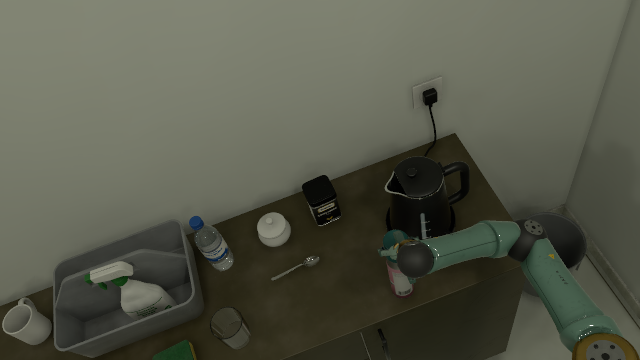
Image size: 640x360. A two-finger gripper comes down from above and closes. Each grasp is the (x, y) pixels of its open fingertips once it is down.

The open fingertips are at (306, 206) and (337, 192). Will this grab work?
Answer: Yes

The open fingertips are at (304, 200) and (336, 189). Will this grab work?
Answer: Yes

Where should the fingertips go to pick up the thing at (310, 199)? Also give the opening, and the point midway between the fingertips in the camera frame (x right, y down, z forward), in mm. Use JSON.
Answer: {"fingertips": [[305, 202], [336, 189]], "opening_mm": 89, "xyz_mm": [2, 43, 1451]}

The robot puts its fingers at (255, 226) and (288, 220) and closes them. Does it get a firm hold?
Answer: Yes

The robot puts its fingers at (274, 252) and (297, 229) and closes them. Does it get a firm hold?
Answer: No

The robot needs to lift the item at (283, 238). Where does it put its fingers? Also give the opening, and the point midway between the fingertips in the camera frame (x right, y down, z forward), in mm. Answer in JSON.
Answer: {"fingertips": [[257, 235], [287, 219]], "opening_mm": 90, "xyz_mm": [-126, 126, 1449]}

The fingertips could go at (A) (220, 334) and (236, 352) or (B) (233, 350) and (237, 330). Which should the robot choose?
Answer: A

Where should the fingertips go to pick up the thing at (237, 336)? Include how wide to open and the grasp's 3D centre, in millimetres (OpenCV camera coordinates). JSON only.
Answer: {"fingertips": [[226, 349], [250, 320]], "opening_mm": 88, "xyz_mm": [-194, 368, 1296]}

